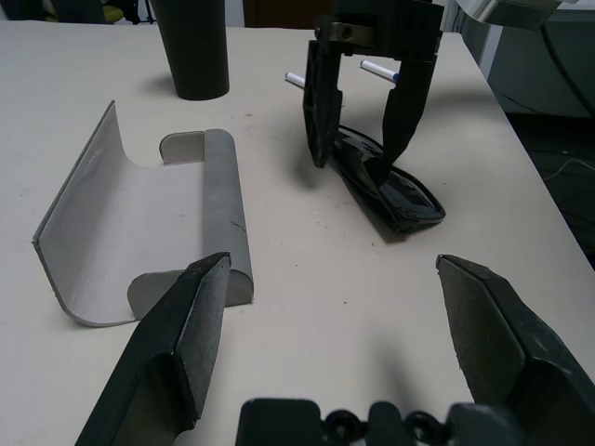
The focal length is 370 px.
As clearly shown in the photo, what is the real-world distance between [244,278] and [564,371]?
0.127 meters

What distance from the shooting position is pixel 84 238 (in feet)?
0.601

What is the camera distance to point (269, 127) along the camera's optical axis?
33.6 cm

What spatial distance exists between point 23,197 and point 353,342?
0.812 ft

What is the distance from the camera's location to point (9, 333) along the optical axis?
0.544 feet

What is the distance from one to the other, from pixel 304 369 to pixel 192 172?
178mm

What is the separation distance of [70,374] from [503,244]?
8.84 inches

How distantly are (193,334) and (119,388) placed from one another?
0.021 meters

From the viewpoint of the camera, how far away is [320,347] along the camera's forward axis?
157mm

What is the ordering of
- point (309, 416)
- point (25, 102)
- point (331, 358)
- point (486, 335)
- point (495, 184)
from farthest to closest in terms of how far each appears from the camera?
point (25, 102), point (495, 184), point (331, 358), point (486, 335), point (309, 416)

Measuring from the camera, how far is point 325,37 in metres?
0.209

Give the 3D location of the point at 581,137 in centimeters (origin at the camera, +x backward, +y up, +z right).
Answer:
(-179.4, 44.5, 141.1)

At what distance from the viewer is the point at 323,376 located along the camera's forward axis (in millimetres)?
147

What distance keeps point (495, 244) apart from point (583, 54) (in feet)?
6.417

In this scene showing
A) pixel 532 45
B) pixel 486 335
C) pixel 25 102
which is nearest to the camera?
pixel 486 335

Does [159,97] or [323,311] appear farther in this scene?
[159,97]

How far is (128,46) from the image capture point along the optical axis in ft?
1.956

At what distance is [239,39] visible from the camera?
621 millimetres

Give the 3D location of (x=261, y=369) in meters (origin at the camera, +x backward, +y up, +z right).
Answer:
(-0.150, -0.059, -0.015)

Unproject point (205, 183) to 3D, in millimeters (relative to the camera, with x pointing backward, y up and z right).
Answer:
(-217, 25, -55)

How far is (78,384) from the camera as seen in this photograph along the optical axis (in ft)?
0.480

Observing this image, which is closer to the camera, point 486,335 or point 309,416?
point 309,416

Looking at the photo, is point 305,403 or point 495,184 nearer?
point 305,403
